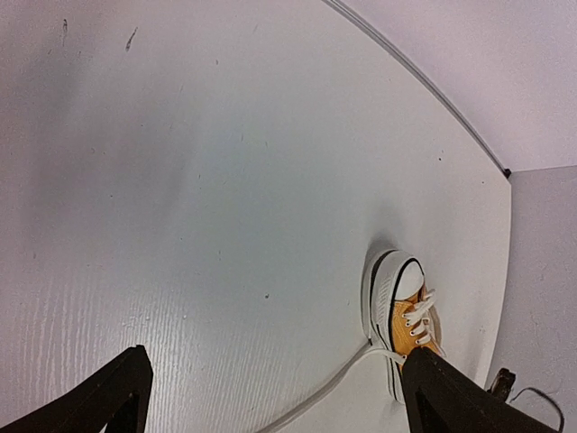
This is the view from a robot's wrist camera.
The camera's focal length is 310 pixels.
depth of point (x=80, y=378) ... 18 cm
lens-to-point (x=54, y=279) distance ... 18 cm
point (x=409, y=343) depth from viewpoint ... 33 cm
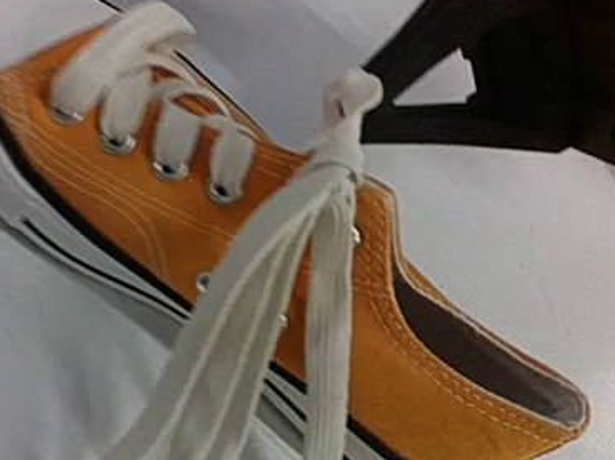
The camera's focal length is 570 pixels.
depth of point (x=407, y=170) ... 29 cm
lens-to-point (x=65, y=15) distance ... 16 cm
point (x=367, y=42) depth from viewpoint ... 33 cm
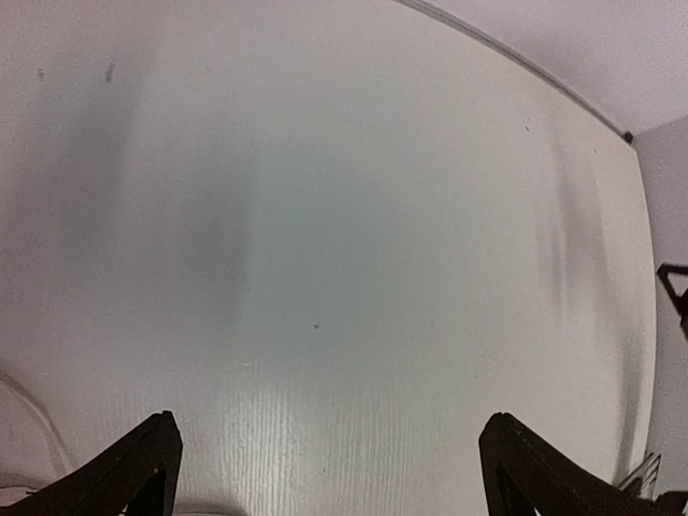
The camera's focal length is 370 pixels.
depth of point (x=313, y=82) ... 30 cm
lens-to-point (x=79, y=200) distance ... 21 cm
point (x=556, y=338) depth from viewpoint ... 39 cm
